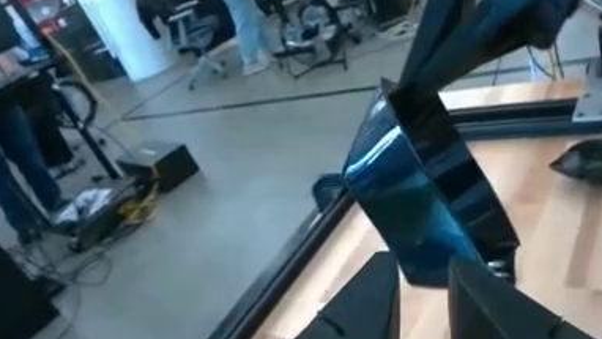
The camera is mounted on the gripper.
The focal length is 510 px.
> How much distance separates the camera from the spot at x=303, y=199, in metres? Just the number.
2.69
> How far is the spot at x=194, y=207 located from the spot at x=325, y=153, in metres? Just the number.
0.84
> What distance is the spot at x=339, y=317 from the camera at, in metres? Just the number.
0.07
> Report the point-to-point distance between the spot at x=78, y=44 and the spot at x=303, y=199. (Unit: metres) Just the number.
4.04
> i need the depth for the spot at x=78, y=44
(Unit: metres) Just the number.
5.69
